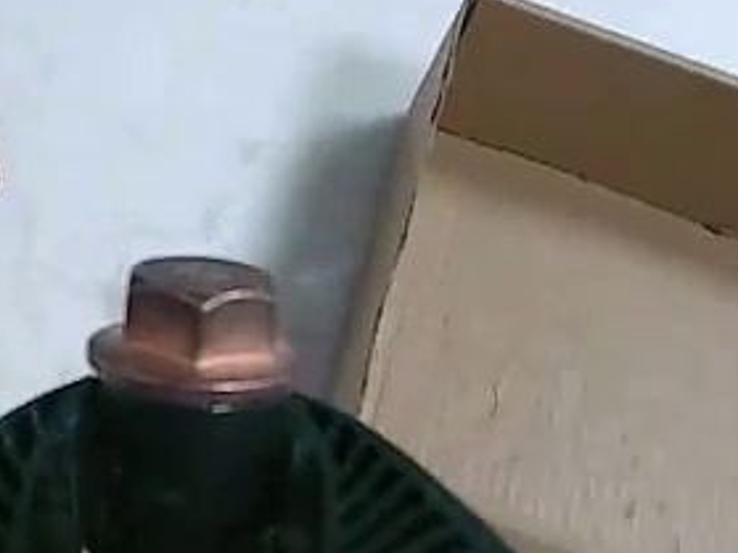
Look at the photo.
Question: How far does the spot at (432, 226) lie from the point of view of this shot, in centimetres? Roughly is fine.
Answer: approximately 32 cm

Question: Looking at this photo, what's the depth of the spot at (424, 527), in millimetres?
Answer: approximately 108 mm

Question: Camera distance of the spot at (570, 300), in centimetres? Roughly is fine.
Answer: approximately 32 cm

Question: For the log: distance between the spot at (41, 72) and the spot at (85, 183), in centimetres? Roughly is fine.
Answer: approximately 4 cm

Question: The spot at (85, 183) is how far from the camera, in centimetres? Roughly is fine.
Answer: approximately 30 cm

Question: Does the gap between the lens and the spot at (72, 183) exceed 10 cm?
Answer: yep

